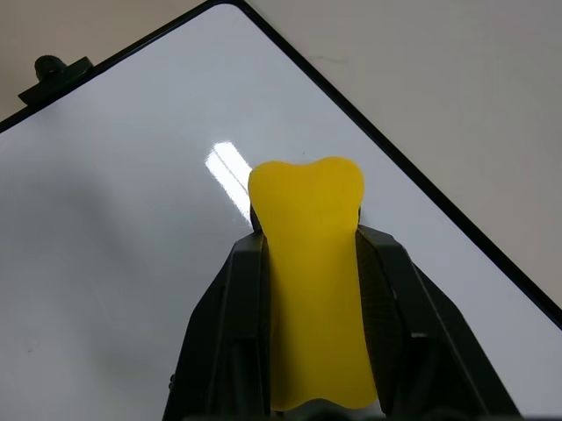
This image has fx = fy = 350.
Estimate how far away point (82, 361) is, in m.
0.113
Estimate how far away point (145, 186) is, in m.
0.136
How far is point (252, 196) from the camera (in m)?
0.098
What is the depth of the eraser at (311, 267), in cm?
9.3
